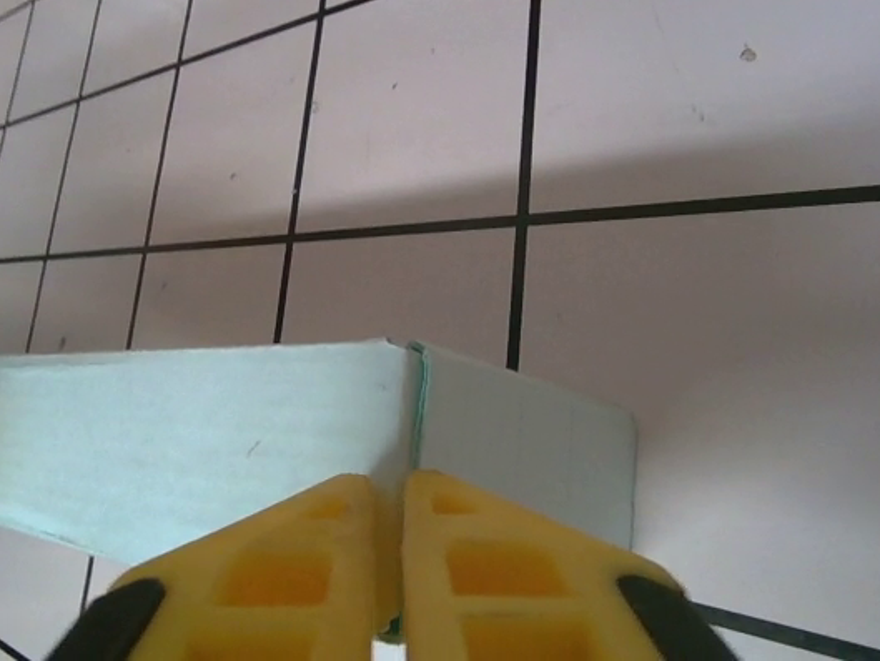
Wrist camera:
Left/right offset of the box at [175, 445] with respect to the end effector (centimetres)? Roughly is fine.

Probably 4 centimetres left.

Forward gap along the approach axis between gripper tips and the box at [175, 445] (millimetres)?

That'd be 27 millimetres.

